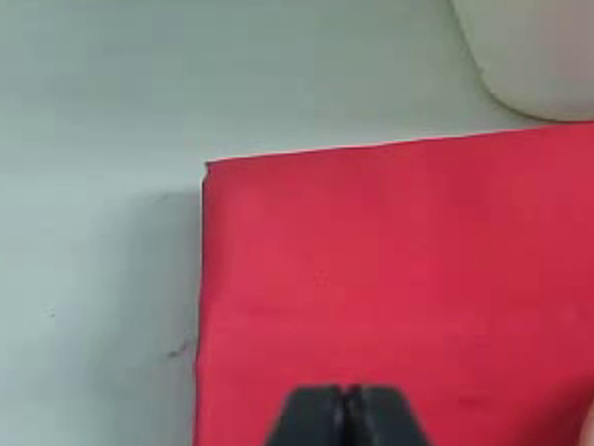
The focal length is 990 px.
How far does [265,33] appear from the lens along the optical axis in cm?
57.6

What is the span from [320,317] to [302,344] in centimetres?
1.4

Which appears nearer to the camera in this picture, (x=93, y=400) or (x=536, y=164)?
(x=93, y=400)

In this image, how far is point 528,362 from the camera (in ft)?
1.10

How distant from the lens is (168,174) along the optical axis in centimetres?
46.1

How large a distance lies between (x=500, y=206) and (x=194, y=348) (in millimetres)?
137

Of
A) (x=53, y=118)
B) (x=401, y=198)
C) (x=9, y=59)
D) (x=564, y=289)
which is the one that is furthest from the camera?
(x=9, y=59)

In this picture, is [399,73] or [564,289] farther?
[399,73]

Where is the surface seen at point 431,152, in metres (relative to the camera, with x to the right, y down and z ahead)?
(0.059, -0.031, 0.434)

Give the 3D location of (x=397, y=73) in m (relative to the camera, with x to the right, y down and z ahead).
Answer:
(0.054, -0.080, 0.530)

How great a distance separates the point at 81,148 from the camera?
484mm

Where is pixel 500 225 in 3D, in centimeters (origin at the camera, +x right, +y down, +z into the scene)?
(8.1, 0.1, 39.5)

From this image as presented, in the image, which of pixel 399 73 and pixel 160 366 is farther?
pixel 399 73

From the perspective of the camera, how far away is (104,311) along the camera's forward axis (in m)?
0.39

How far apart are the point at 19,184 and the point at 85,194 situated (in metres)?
0.03

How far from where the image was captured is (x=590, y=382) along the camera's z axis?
328 millimetres

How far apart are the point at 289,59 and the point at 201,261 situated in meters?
0.18

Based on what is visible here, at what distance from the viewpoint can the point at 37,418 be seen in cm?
34.3

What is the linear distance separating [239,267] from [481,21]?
203 millimetres

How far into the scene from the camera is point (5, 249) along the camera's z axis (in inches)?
16.57

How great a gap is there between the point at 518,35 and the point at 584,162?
0.254 ft

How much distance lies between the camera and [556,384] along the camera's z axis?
32.8cm

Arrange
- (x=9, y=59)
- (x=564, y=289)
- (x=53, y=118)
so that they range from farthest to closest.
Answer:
1. (x=9, y=59)
2. (x=53, y=118)
3. (x=564, y=289)
